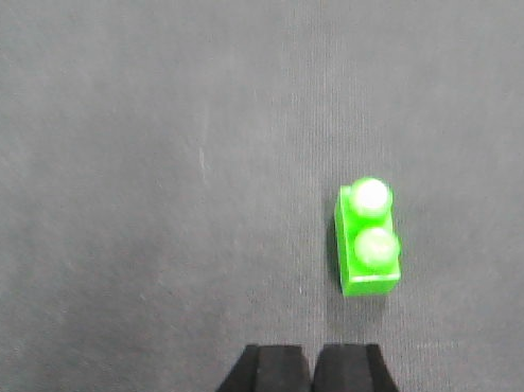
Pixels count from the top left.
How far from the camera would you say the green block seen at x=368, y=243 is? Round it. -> approx. 12 inches
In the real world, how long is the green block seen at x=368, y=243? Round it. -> approx. 3 inches
